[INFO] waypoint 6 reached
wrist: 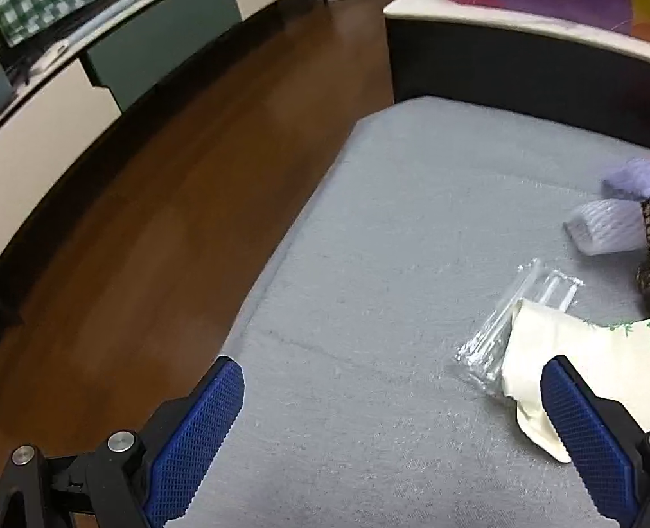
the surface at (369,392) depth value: 229 millimeters
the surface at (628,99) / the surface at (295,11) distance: 1754 millimeters
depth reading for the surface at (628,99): 258 millimeters
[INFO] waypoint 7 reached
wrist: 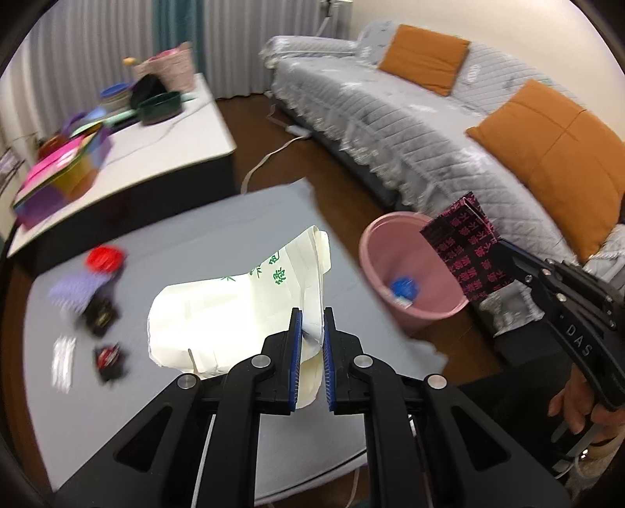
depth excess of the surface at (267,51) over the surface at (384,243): 683 millimeters
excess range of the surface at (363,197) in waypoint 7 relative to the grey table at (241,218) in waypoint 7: 557 millimeters
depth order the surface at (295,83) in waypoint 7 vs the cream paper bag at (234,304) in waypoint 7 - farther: the surface at (295,83) in waypoint 7
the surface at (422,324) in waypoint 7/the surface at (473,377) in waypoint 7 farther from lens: the surface at (473,377) in waypoint 7
